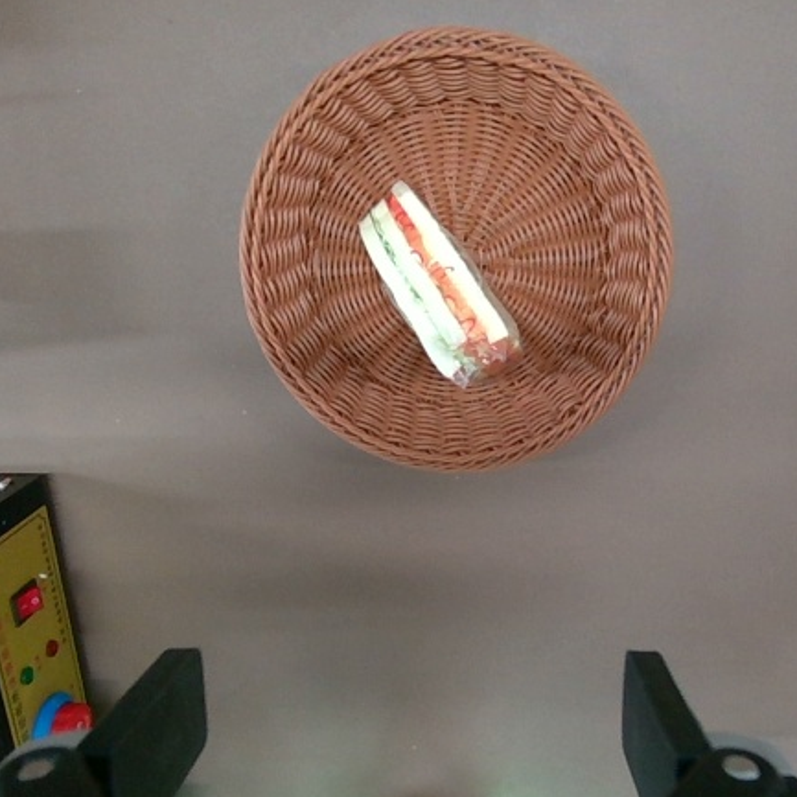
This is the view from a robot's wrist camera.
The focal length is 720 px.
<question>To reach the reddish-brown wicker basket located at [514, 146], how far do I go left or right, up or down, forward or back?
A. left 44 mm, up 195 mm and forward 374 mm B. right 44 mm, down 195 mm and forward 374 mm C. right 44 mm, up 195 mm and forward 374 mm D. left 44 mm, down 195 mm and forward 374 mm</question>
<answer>C</answer>
